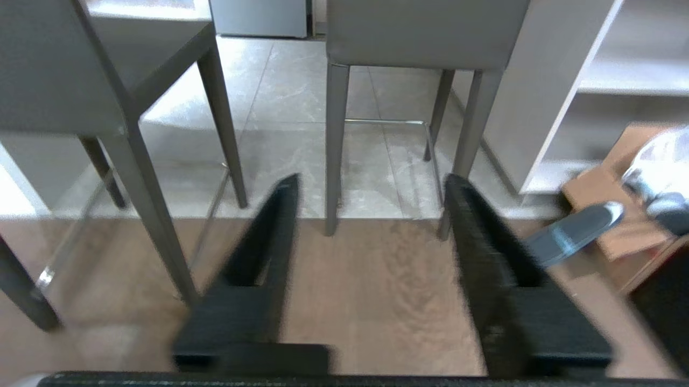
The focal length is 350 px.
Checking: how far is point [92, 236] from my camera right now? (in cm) 100.0
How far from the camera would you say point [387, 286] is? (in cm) 92.4
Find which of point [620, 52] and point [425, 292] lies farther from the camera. point [620, 52]
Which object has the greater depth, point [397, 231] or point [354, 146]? point [354, 146]
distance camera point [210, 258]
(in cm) 96.6
